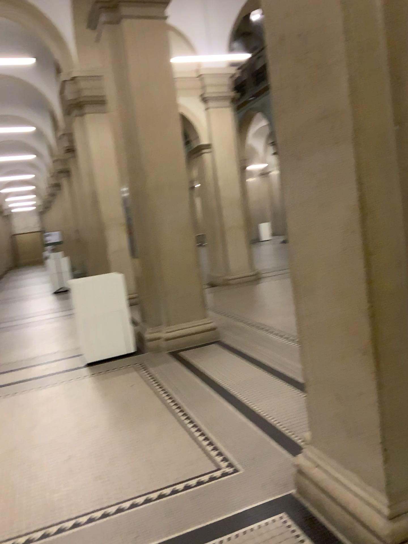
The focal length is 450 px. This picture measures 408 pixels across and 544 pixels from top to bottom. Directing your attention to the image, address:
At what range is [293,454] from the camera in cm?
282

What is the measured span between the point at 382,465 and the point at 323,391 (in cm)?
40

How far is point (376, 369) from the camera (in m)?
1.81

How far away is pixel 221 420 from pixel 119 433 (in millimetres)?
778

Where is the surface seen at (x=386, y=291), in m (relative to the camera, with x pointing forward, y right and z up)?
(1.75, 0.71, -0.08)

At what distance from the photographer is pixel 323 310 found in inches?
79.7

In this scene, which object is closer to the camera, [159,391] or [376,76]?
[376,76]

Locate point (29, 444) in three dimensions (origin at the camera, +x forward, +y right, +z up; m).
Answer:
(3.43, -1.33, -1.32)

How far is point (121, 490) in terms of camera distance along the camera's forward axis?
2666 mm

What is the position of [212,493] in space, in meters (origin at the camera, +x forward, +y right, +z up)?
(2.52, 0.04, -1.24)

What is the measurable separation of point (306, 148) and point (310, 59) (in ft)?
1.15

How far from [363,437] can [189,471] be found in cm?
125

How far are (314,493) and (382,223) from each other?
1378mm

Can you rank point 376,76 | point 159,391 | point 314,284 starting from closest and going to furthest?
point 376,76 → point 314,284 → point 159,391

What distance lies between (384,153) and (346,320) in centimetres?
69

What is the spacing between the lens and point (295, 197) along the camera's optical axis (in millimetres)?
2102

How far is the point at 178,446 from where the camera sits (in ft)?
10.2

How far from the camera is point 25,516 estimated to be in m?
2.53

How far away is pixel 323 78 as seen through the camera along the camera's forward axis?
5.87 feet

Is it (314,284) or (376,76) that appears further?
(314,284)

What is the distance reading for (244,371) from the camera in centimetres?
440

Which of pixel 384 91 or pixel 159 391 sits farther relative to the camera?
pixel 159 391

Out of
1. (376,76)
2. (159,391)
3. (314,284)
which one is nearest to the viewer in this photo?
(376,76)
